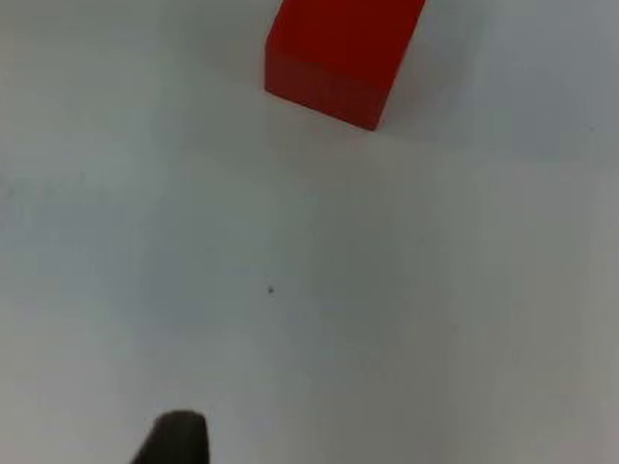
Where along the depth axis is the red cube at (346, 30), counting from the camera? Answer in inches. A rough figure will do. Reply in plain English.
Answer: That's 13 inches.
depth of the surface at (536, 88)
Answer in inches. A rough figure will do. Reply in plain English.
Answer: Somewhere near 15 inches.
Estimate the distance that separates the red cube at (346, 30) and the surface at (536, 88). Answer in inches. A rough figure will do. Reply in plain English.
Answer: Looks like 4 inches.
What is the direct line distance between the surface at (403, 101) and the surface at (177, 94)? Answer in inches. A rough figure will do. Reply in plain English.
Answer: Around 4 inches.
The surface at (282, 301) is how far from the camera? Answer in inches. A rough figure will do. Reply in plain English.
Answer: The surface at (282, 301) sits about 14 inches away.
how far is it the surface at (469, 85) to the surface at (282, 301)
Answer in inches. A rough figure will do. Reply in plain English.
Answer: roughly 5 inches
